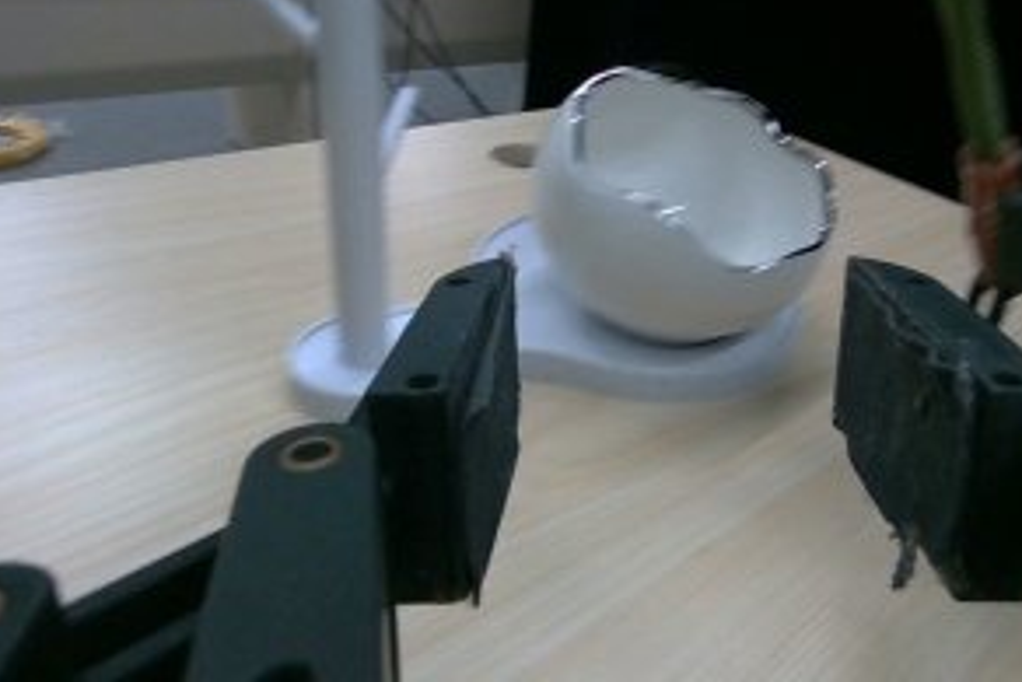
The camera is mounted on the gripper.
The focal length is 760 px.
Edge to edge, the eggshell-shaped white bowl located at <666, 236> spans 12 centimetres.
The eggshell-shaped white bowl located at <666, 236> appears at a camera distance of 28 centimetres.
